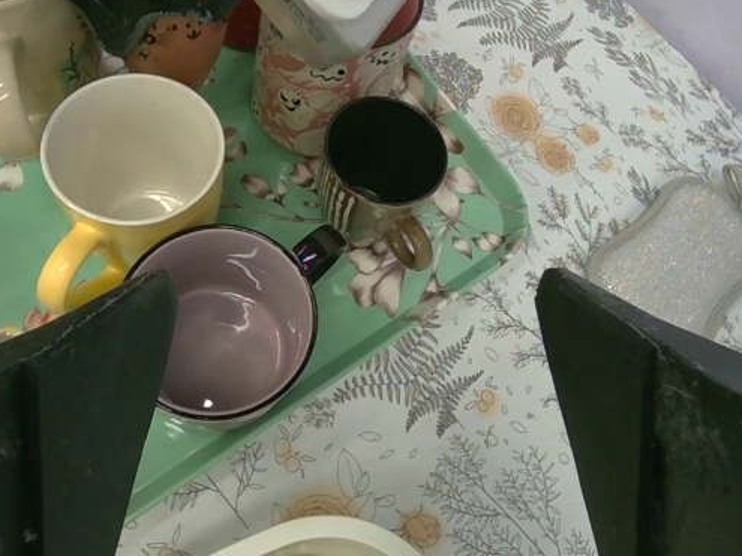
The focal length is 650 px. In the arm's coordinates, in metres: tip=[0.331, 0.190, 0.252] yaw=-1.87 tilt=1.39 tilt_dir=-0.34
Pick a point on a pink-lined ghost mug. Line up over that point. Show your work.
Pink-lined ghost mug: pixel (302, 92)
Spot straight below the gripper: (268, 445)
Gap right in the image: about 0.000 m
Gap up in the image: about 0.176 m
Image right, in the arm's axes = (cos(yaw), sin(yaw)) = (cos(-1.87), sin(-1.87)) = (-0.295, -0.956)
Image up, in the arm's axes = (-sin(yaw), cos(yaw)) = (0.956, -0.295)
Move = gap right * image right + gap up * image up = 0.000 * (-0.295, -0.956) + 0.176 * (0.956, -0.295) = (0.168, -0.052) m
New position = tip + move = (0.331, 0.190) + (0.168, -0.052) = (0.499, 0.138) m
Length of the move = sqrt(0.168^2 + (-0.052)^2) = 0.176 m
Lined up before the move (within 0.02 m)? 0.176 >= 0.02, so no
